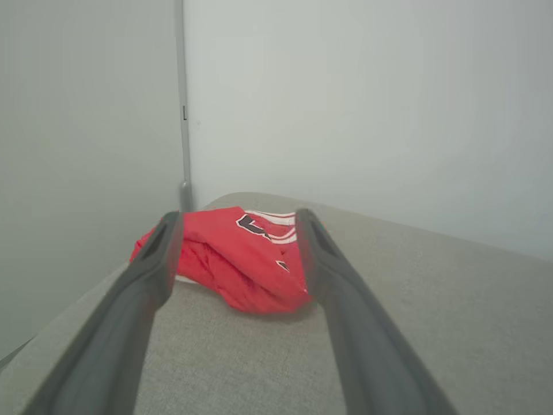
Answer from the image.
Given pixel x=208, y=57 and pixel x=423, y=120, the farther one from the lens is pixel x=208, y=57.
Pixel x=361, y=54 appears at a camera distance of 0.601 m.
The range from the camera to pixel x=23, y=189 is 0.457 m.
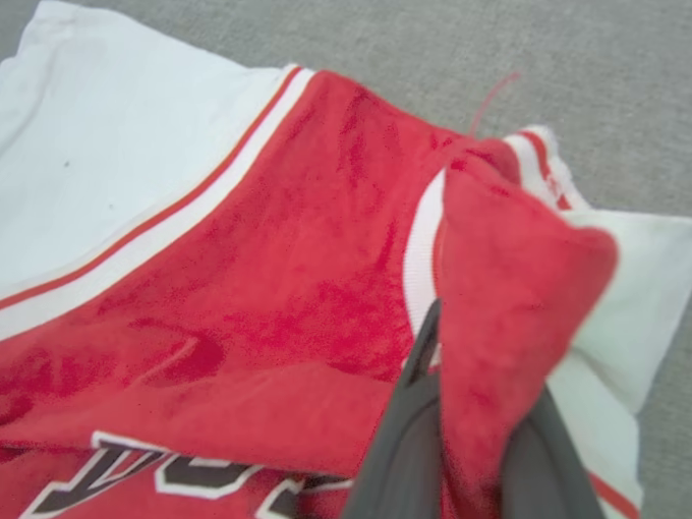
Given pixel x=229, y=231 and pixel x=263, y=412, the farther one from the lens is pixel x=229, y=231.
Pixel x=63, y=336 appears at a camera distance of 0.172 m.
The range from the camera to pixel x=204, y=369 is 0.163 m.
